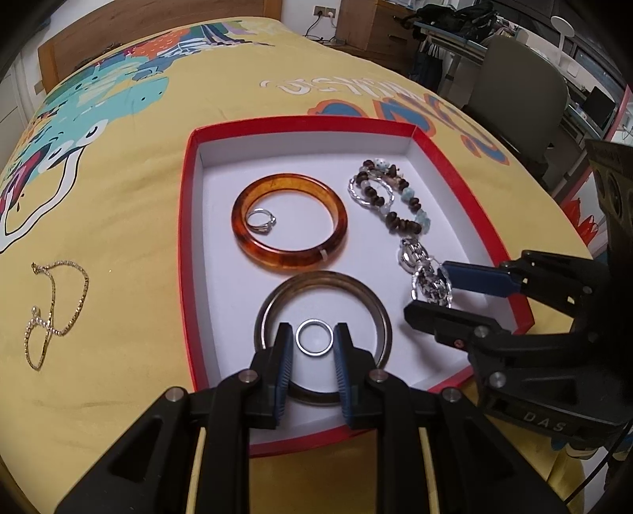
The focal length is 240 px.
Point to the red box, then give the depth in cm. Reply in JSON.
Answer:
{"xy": [185, 221], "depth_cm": 11.8}

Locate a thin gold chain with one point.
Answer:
(52, 308)

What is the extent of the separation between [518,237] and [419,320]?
19.6cm

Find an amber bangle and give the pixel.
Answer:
(290, 257)

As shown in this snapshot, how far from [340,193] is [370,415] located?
15.6cm

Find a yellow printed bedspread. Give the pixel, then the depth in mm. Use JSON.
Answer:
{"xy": [118, 197], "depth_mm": 155}

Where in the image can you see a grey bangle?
(379, 312)

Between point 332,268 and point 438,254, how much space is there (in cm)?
8.6

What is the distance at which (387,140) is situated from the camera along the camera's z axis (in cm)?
20.3

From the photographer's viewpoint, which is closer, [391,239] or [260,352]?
[260,352]

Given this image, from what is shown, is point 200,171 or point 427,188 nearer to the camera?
point 200,171

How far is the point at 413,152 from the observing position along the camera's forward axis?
209 millimetres

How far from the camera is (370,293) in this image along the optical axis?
0.455 feet

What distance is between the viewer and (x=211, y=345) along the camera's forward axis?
0.370 ft

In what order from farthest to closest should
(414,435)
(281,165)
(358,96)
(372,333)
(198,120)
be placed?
1. (358,96)
2. (198,120)
3. (281,165)
4. (372,333)
5. (414,435)

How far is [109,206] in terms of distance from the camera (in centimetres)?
15.0

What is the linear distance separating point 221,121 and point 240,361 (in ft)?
0.78

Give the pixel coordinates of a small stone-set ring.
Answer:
(260, 221)

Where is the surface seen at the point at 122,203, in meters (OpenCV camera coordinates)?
(-0.161, -0.053, 0.153)

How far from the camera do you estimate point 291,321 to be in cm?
13.0

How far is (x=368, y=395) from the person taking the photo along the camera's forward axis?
72 millimetres

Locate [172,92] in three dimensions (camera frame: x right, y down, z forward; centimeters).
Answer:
(-23.7, -29.3, 27.7)

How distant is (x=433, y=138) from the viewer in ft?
0.83
